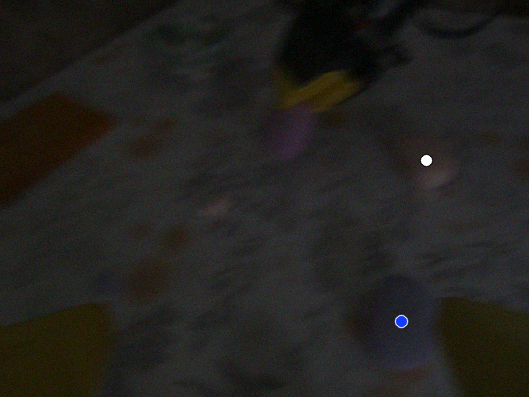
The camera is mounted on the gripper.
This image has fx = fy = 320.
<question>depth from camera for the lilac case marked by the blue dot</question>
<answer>~7.8 inches</answer>
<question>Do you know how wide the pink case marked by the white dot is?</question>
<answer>~2.3 inches</answer>
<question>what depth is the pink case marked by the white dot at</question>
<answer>~11.3 inches</answer>
